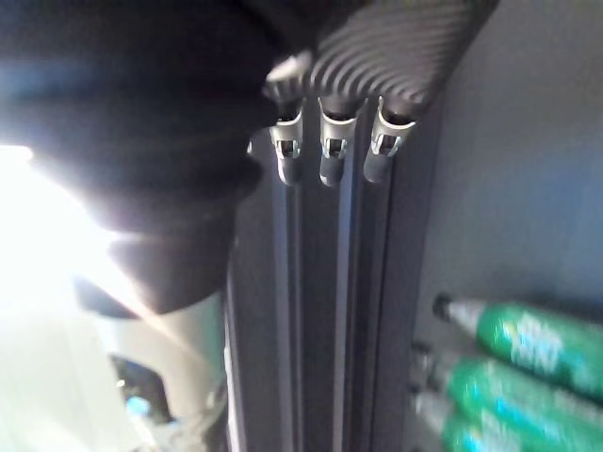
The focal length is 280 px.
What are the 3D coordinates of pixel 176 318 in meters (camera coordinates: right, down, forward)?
(-0.028, 0.019, 0.067)

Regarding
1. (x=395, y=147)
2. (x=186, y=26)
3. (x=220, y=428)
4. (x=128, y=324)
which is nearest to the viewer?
(x=186, y=26)

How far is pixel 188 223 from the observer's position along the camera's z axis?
0.183ft

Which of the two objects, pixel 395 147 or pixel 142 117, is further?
pixel 395 147

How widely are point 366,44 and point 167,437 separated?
11.5 cm

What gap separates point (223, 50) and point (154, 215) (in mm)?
30

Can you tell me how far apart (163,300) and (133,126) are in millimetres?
38

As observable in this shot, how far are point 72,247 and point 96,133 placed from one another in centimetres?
2.9

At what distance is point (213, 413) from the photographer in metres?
0.086

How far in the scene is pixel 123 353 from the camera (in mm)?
70

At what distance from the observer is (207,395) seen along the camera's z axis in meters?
0.082

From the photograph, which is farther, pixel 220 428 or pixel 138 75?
pixel 220 428

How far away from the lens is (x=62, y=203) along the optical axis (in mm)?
50

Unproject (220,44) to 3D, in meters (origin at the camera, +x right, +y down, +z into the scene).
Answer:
(-0.011, -0.030, 0.044)

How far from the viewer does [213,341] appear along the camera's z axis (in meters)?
0.077

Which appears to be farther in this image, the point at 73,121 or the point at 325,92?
the point at 325,92

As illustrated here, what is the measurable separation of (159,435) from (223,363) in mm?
27

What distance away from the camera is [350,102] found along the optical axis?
11.5 centimetres

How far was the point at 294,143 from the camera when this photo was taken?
14.1 cm

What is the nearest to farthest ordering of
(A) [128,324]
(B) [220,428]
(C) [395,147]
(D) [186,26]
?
(D) [186,26]
(A) [128,324]
(B) [220,428]
(C) [395,147]

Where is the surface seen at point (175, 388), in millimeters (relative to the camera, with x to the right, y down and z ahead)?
(-32, 41, 76)

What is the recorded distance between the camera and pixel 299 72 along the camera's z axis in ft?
0.232
